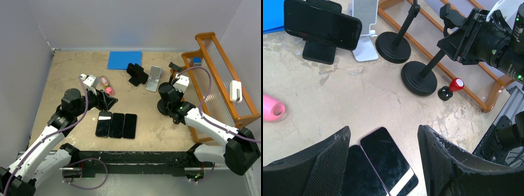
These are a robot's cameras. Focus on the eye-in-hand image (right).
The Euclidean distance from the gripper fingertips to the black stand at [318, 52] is 34.9 centimeters.
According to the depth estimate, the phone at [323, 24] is 36.1 centimeters from the camera.
